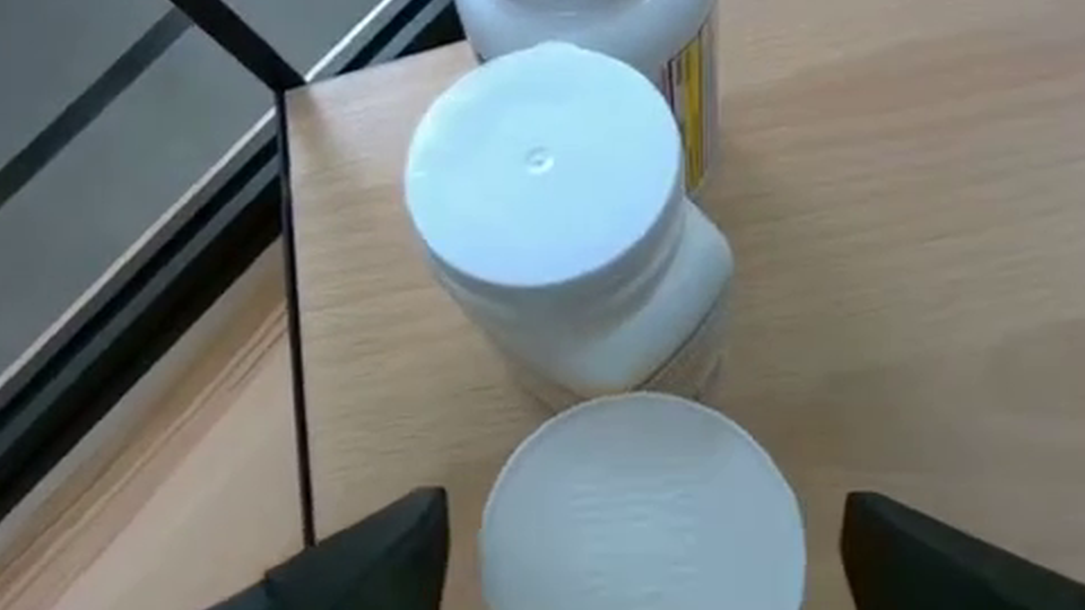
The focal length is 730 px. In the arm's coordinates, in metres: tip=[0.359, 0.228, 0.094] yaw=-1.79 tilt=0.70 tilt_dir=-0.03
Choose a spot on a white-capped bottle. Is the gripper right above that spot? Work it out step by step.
White-capped bottle: at (640, 554)
Where the gripper would land: (662, 526)
Error right in the picture ~ -0.003 m
Error up in the picture ~ -0.006 m
Picture right, in the arm's axes = (cos(yaw), sin(yaw)) = (cos(-1.79), sin(-1.79)) = (-0.217, -0.976)
Picture up, in the arm's axes = (-sin(yaw), cos(yaw)) = (0.976, -0.217)
Move = error right * picture right + error up * picture up = -0.003 * (-0.217, -0.976) + (-0.006) * (0.976, -0.217) = (-0.005, 0.004) m
Target = tip + move = (0.359, 0.228) + (-0.005, 0.004) = (0.354, 0.232) m
Distance to move = sqrt((-0.005)**2 + 0.004**2) = 0.006 m
Lined up (within 0.02 m)? 0.006 < 0.02, so yes
